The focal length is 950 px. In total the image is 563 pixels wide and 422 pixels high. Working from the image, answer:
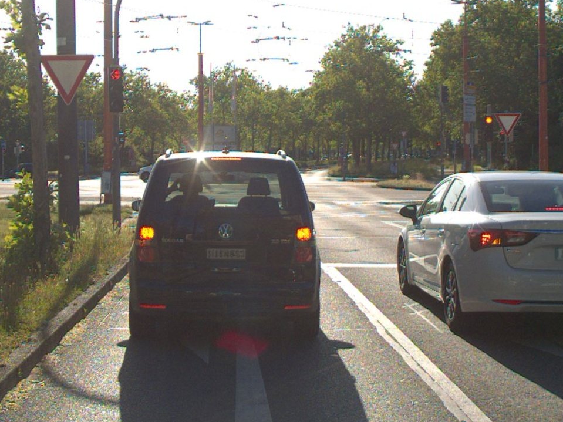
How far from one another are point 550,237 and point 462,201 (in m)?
1.49

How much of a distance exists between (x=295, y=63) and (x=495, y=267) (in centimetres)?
3094

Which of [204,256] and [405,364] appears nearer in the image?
[405,364]

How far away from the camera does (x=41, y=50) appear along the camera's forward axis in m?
12.2

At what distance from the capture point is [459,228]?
907 cm

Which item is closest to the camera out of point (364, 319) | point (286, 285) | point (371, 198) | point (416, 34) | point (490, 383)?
point (490, 383)

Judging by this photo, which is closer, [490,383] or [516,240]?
[490,383]

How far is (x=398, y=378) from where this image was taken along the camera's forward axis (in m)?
7.06

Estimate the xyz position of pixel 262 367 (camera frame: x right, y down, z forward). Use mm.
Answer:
(-153, 1147, 7387)

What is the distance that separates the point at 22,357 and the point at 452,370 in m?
3.21

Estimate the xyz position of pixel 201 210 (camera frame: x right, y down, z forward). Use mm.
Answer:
(-822, -5, 9716)

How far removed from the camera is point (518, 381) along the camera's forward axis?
6972mm

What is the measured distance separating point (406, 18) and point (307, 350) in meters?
28.0

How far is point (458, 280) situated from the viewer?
9.14m

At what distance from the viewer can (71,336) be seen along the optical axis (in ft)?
27.5

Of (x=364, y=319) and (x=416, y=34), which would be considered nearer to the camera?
(x=364, y=319)

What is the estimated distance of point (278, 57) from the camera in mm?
36581

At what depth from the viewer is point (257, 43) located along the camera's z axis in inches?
1196

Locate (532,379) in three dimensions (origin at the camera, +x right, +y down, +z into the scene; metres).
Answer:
(1.88, 1.20, 7.31)

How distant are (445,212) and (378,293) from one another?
6.14 feet

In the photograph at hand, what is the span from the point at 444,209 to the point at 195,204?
272 cm

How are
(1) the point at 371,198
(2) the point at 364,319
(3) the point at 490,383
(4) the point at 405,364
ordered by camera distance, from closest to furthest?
(3) the point at 490,383
(4) the point at 405,364
(2) the point at 364,319
(1) the point at 371,198

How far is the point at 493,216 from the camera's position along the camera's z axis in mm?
8583
